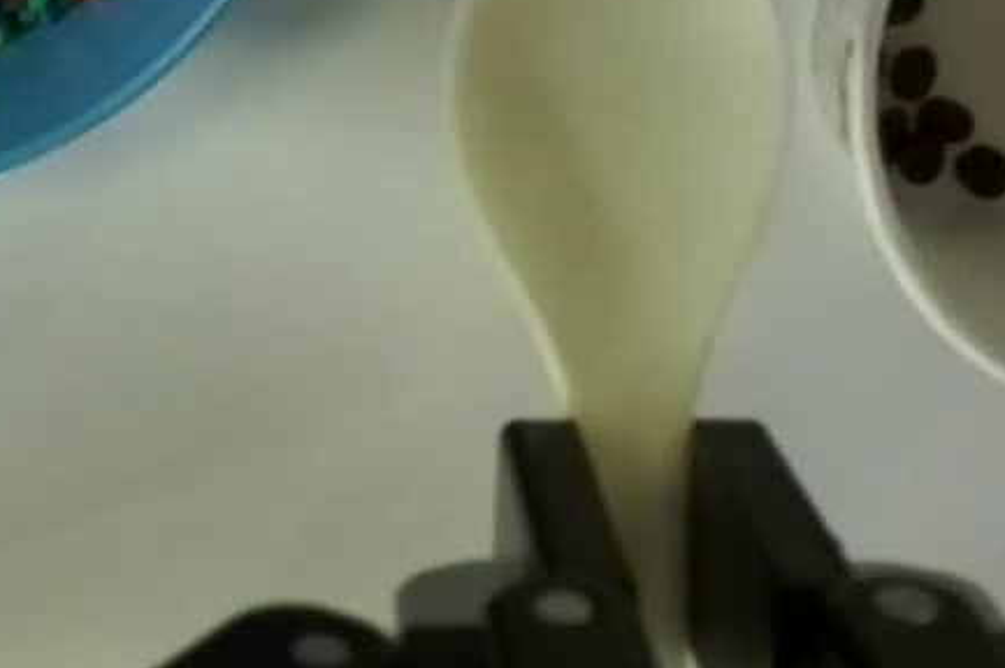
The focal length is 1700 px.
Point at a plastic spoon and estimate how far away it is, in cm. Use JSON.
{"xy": [620, 80], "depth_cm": 19.0}
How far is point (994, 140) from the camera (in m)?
0.31
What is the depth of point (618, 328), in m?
0.18
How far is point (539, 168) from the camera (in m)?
0.19
